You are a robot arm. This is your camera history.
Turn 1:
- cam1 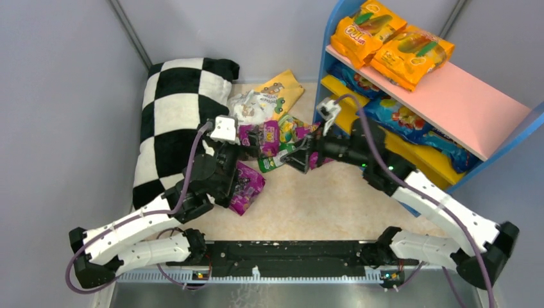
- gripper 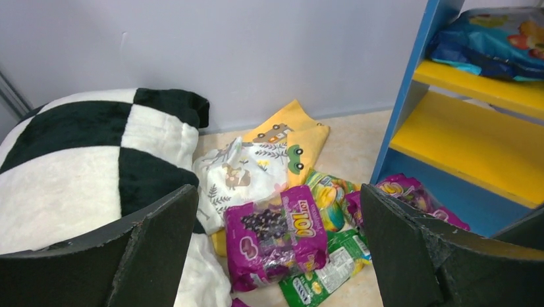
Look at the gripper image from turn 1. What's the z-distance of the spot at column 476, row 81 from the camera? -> Around 36.5 centimeters
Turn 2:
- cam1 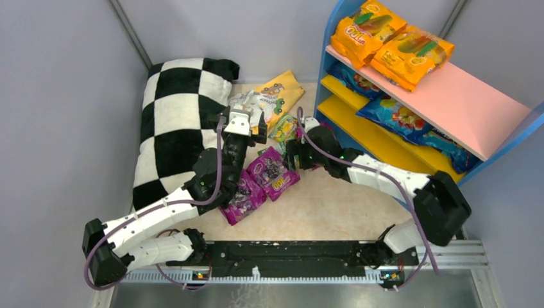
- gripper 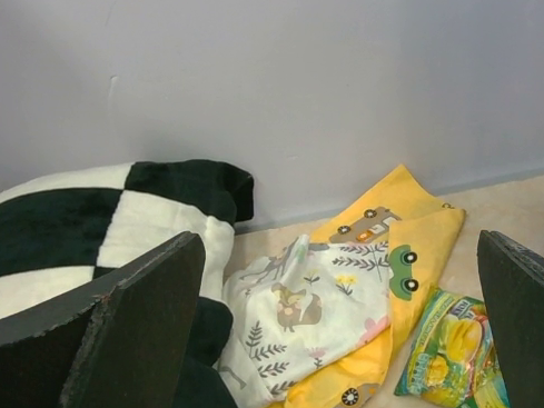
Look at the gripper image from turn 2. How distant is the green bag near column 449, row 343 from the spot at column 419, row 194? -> Around 27.6 centimeters
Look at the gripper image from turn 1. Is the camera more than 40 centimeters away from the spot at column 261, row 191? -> Yes
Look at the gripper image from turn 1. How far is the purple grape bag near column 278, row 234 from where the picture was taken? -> Around 44.4 centimeters
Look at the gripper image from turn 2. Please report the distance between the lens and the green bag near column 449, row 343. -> Around 48.2 centimeters
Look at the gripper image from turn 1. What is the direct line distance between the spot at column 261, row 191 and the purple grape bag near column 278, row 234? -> Around 14.1 centimeters
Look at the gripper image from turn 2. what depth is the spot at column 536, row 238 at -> Around 59.7 centimeters
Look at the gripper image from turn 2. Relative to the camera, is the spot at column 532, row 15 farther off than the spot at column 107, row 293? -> Yes
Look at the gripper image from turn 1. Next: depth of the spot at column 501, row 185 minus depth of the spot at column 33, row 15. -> Around -11.7 centimeters
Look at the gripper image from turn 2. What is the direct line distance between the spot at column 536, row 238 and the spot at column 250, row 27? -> Around 46.0 centimeters
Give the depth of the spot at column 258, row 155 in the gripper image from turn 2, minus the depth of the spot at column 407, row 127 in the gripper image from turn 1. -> 19.4 centimeters
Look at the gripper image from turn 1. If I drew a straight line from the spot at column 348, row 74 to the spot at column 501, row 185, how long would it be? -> Around 43.4 centimeters
